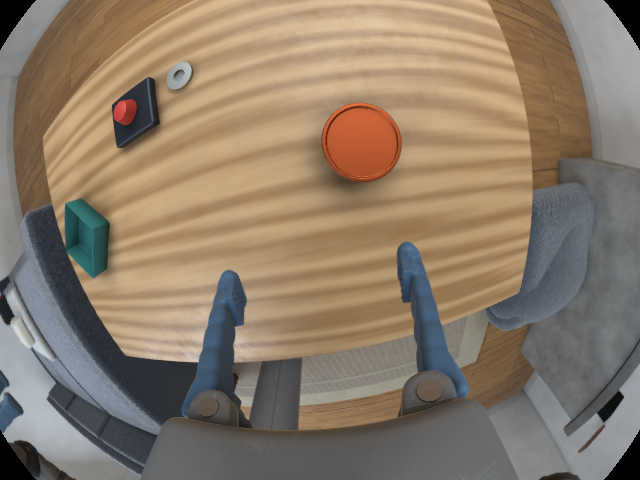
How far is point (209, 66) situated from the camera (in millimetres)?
254

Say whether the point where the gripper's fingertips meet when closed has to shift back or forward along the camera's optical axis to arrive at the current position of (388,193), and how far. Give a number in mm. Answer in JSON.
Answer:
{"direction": "forward", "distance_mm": 158}

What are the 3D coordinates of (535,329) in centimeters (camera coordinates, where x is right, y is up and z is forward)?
(211.3, -87.8, 134.2)

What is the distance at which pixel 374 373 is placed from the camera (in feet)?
4.709

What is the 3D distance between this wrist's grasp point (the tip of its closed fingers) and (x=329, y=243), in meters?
0.187

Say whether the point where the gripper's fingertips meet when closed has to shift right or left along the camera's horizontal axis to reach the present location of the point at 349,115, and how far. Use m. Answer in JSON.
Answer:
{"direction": "right", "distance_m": 0.038}

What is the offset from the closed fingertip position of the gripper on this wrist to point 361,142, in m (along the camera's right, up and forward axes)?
(0.054, 0.149, 0.085)

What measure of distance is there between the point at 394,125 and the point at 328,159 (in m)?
0.098

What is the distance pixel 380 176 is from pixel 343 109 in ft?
0.321

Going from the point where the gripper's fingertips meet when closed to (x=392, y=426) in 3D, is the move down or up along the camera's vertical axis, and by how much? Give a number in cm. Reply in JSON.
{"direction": "down", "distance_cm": 1.9}

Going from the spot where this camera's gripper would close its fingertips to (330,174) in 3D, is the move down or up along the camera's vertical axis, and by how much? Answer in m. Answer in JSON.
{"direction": "up", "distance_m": 0.124}

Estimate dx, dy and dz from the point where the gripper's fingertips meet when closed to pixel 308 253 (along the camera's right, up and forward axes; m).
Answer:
(-0.017, 0.005, 0.191)

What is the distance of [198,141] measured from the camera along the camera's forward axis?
0.298 metres

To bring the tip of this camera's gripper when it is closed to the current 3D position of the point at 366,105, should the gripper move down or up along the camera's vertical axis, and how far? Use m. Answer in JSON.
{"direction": "up", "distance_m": 0.195}

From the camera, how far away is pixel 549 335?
3.717 feet

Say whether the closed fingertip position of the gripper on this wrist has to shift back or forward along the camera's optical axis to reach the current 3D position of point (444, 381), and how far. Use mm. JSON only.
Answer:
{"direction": "back", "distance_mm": 119}

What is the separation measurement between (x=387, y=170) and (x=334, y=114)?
0.098m

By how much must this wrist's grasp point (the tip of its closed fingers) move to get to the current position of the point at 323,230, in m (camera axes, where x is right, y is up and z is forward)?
(0.007, 0.042, 0.177)

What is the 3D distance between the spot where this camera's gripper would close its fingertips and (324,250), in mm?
189

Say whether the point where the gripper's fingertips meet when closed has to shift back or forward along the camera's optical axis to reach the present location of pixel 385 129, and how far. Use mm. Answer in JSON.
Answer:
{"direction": "forward", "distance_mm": 79}
